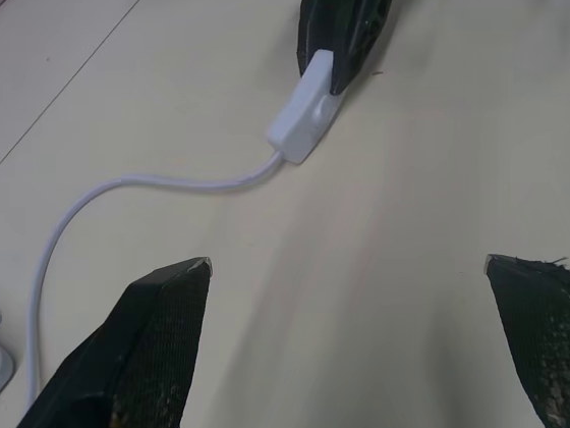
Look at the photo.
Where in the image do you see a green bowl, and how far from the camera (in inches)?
This photo doesn't show any green bowl.

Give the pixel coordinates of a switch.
305,119

